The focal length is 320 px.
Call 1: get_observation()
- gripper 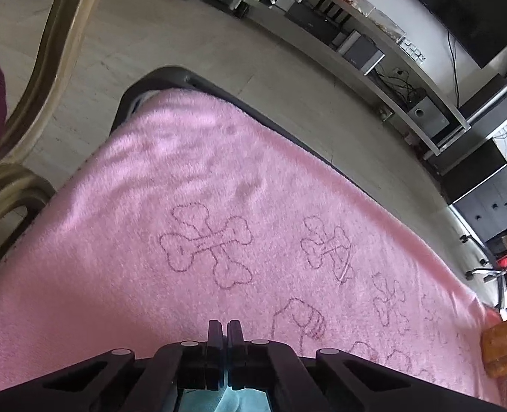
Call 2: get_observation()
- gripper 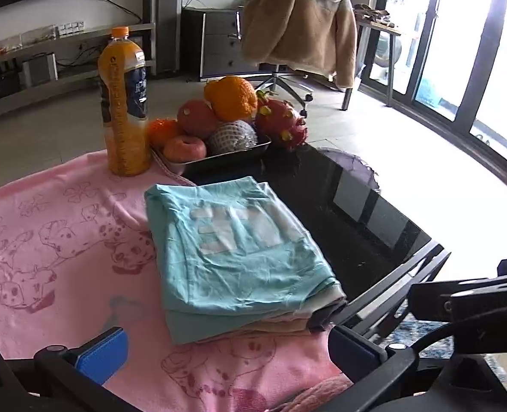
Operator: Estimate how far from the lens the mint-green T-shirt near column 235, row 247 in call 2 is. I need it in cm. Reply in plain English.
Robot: Its depth is about 41cm.
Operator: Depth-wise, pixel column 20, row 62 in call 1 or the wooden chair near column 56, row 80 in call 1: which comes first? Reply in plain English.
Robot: The wooden chair near column 56, row 80 in call 1, it seems.
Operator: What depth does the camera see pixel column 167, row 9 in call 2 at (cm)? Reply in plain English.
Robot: About 198cm from the camera.
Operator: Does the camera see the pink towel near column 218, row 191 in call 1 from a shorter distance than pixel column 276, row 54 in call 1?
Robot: yes
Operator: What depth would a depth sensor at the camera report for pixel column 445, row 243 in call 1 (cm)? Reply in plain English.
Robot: It's about 154cm away.
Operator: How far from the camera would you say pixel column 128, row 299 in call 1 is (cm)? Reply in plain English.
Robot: It's about 16cm away.
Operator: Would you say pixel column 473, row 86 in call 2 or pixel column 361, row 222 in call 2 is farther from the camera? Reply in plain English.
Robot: Pixel column 473, row 86 in call 2 is farther.
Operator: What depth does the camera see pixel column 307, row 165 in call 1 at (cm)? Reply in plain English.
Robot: Somewhere near 33cm.
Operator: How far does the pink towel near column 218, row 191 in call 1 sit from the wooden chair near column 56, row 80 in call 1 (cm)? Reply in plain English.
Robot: Roughly 15cm.
